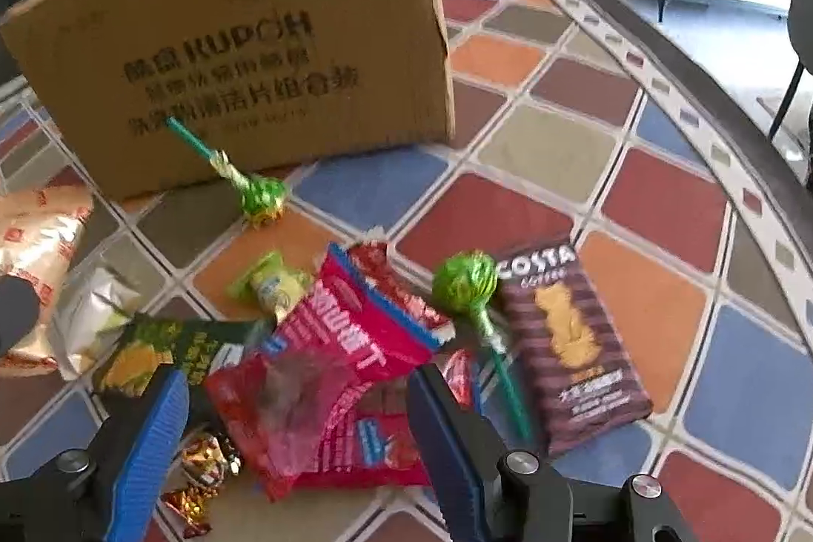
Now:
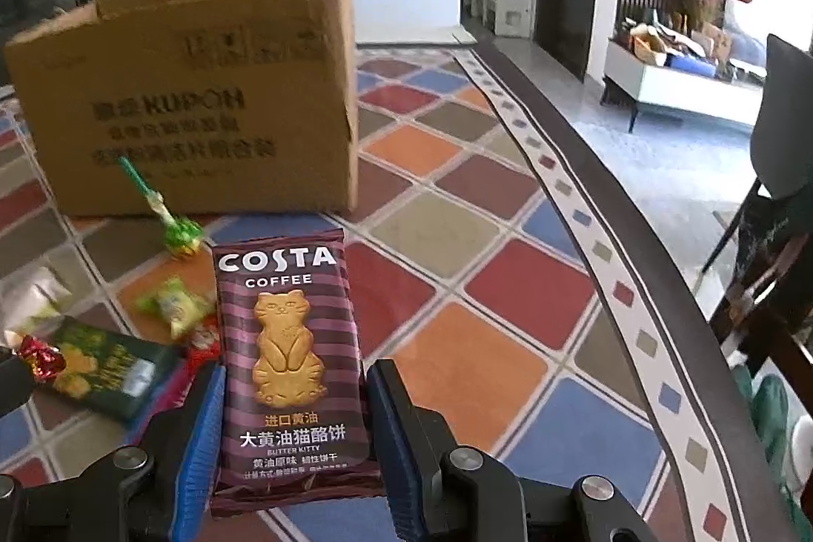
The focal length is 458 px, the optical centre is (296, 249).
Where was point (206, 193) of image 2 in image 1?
[278, 143]
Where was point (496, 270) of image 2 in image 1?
[626, 187]
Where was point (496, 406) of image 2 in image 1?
[666, 350]
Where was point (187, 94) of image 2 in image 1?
[238, 27]
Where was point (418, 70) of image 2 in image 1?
out of view
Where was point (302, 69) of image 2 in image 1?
out of view
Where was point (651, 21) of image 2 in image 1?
out of view
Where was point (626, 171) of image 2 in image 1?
hidden
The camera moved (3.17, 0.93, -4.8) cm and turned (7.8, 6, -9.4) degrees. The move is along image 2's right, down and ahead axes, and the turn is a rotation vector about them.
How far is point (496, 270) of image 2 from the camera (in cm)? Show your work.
Same point in image 1: (626, 187)
Lens distortion: too large to triangulate
Depth by eye ~ 25.6 cm
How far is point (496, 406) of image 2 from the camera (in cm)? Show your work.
Same point in image 1: (666, 350)
Lens distortion: too large to triangulate
Depth by eye ~ 19.0 cm
